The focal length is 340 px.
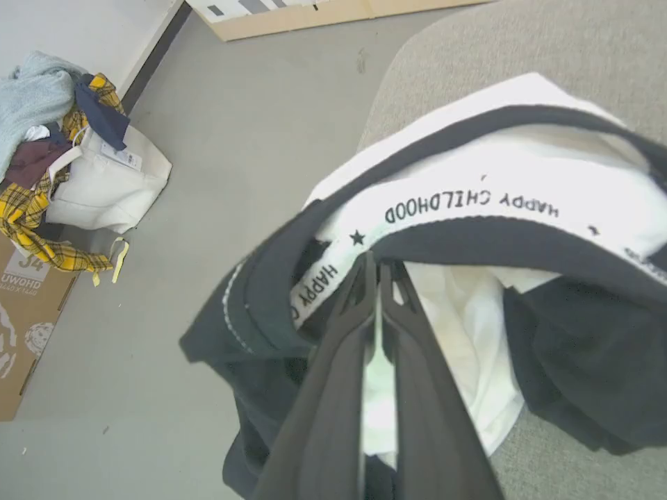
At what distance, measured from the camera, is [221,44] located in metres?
1.251

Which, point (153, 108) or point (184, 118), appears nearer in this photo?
point (184, 118)

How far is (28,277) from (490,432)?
130.1 centimetres

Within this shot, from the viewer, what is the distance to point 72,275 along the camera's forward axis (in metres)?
1.127

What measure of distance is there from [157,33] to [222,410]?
145.6cm

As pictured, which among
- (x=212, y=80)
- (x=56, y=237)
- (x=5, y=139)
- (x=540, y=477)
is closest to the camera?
(x=540, y=477)

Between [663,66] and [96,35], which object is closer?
[663,66]

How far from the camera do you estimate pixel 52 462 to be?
0.931 m

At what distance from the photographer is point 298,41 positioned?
100.7cm

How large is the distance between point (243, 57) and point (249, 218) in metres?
0.637

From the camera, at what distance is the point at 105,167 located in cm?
92.0

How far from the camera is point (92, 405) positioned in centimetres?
91.9

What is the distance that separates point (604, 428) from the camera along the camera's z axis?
103mm

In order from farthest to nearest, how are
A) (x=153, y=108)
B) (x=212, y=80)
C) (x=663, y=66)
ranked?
(x=153, y=108) > (x=212, y=80) > (x=663, y=66)

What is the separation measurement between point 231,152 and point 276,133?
161 mm

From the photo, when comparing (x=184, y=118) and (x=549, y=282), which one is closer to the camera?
(x=549, y=282)

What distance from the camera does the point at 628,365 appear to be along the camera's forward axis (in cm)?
9.4

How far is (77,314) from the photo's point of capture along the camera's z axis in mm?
1108

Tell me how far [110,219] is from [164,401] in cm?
56.6

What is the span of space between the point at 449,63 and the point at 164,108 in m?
1.322

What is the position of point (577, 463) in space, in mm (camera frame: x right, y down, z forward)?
(106, 94, 137)

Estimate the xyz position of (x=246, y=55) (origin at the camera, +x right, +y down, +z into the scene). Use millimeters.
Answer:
(-288, -651, 1128)

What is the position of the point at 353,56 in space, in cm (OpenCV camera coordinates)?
(5.2, -50.4, 85.8)
